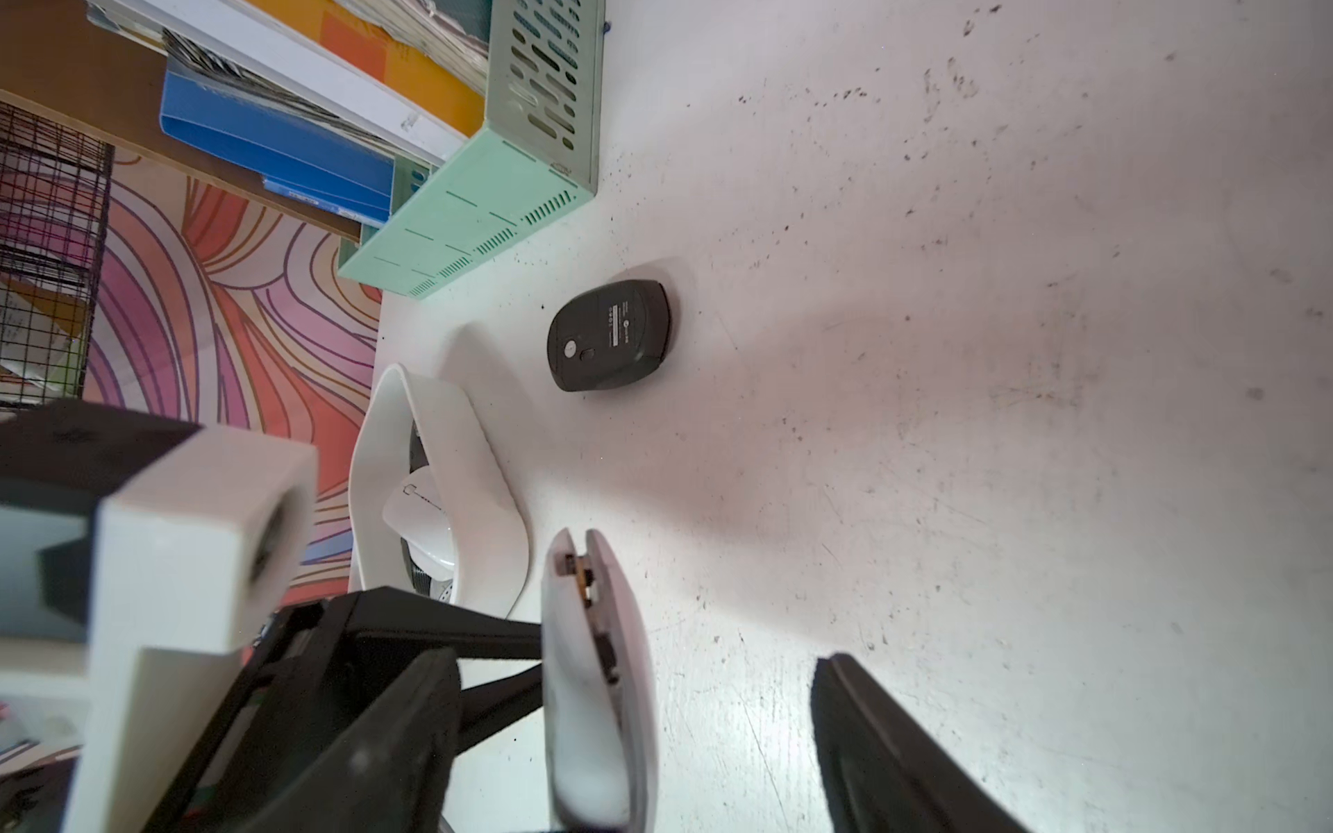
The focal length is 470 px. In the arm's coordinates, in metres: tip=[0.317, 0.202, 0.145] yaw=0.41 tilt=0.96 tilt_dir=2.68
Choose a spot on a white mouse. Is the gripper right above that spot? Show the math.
White mouse: pixel (414, 510)
Going straight down, the gripper lands at: (867, 604)
Offset right in the image ≈ -0.299 m
Offset up in the image ≈ 0.039 m
Image right, in the arm's axes = (cos(yaw), sin(yaw)) = (cos(0.41), sin(0.41)) = (0.917, 0.399)
Image up, in the arm's axes = (-sin(yaw), cos(yaw)) = (-0.399, 0.917)
Move = offset right * image right + offset up * image up = -0.299 * (0.917, 0.399) + 0.039 * (-0.399, 0.917) = (-0.290, -0.084) m
Target = tip + move = (0.317, 0.202) + (-0.290, -0.084) = (0.027, 0.118) m
Length of the move = sqrt((-0.290)^2 + (-0.084)^2) = 0.302 m
Lined up (within 0.02 m)? 0.302 >= 0.02, so no
